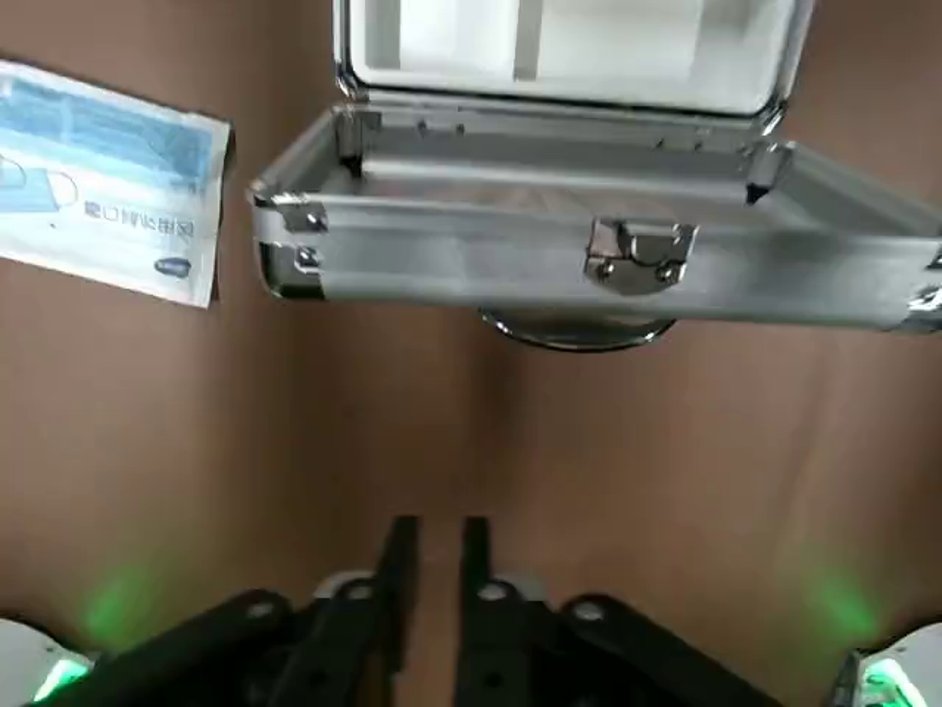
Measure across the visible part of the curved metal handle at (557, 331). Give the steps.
Actual size: about 8.3 cm
Edges: (494, 327), (658, 338)
Size in the image = sqrt((658 - 494)^2 + (338 - 327)^2) = 164 px
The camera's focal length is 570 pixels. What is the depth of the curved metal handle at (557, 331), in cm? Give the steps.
Depth = focal length * actual size / size in the image = 570 * 8.3 / 164 = 28.8 cm
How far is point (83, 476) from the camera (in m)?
0.528
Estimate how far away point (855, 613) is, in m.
0.632
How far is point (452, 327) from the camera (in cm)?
48.2
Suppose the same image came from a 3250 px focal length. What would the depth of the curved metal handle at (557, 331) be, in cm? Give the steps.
Depth = focal length * actual size / size in the image = 3250 * 8.3 / 164 = 164.5 cm
